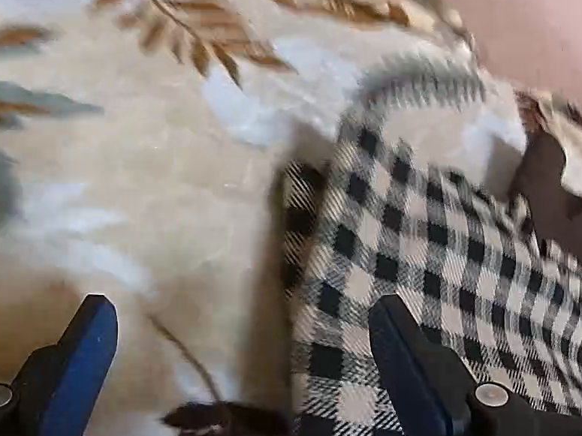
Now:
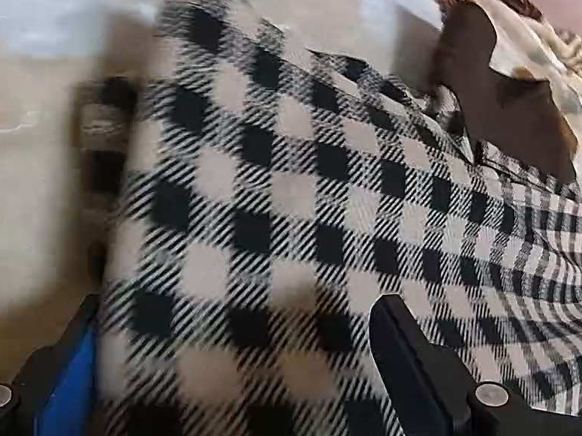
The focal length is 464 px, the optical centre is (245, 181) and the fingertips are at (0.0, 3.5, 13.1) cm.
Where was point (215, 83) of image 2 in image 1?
[372, 175]
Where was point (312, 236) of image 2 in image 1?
[422, 278]
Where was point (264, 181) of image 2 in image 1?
[395, 240]
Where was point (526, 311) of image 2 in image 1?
[569, 368]
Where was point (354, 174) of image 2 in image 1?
[450, 244]
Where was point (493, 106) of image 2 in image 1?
[560, 217]
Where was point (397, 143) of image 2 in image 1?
[480, 230]
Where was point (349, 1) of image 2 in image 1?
[454, 127]
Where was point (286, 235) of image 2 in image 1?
[407, 274]
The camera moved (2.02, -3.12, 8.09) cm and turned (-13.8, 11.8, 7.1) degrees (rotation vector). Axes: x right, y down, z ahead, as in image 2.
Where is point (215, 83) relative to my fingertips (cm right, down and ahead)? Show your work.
Match in image 1: (372, 175)
Lens distortion: too large to triangulate
Depth by eye ≈ 13.6 cm
Right of the camera = (x − centre x) × depth ÷ focal length = (215 − 245) × 13.6 ÷ 464 = -0.9 cm
Down from the camera = (y − centre y) × depth ÷ focal length = (83 − 181) × 13.6 ÷ 464 = -2.9 cm
From the fingertips = (right, down, depth) − fingertips = (-0.9, -2.9, 13.6) − (0.0, 3.5, 13.1) = (-0.9, -6.4, 0.5) cm
Would the fingertips close on that exact spot? no
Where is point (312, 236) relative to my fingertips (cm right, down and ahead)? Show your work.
Match in image 1: (422, 278)
Lens distortion: noticeable, but triangulation still works here
Without the rotation = (422, 278) rotated by (13.8, -11.8, -7.1) degrees = (320, 147)
Shift in y = 147 − 236 = -89 px
Pixels from centre = 147 − 181 = -34 px
Depth = (focal length × move down − pixels from centre × move ahead) ÷ shift = (464 × (-3.12) − (-34) × 8.09) ÷ (-89) = (-1447.68 − (-275.06)) ÷ (-89) = -1172.62 ÷ (-89) = 13.2 cm
Right of the camera = (x − centre x) × depth ÷ focal length = (312 − 245) × 13.2 ÷ 464 = 1.9 cm
Down from the camera = (y − centre y) × depth ÷ focal length = (236 − 181) × 13.2 ÷ 464 = 1.6 cm
From the fingertips = (right, down, depth) − fingertips = (1.9, 1.6, 13.2) − (0.0, 3.5, 13.1) = (1.9, -1.9, 0.1) cm
Would the fingertips close on that exact spot? maybe
